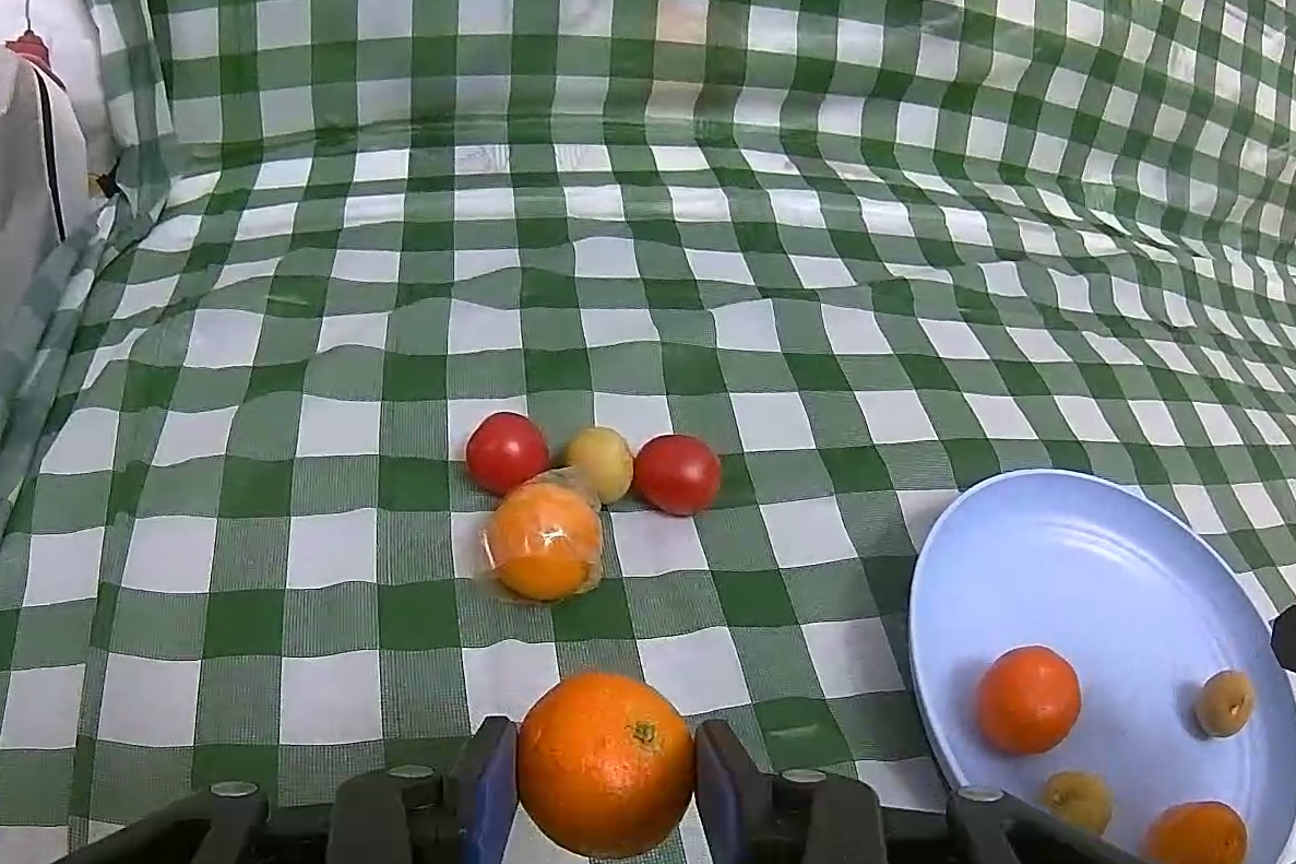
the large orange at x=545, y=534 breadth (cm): 4
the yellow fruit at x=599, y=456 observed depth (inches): 12
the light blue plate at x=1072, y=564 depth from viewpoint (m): 0.31
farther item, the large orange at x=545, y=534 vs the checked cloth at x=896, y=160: checked cloth
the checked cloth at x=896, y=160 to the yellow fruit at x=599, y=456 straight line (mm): 386
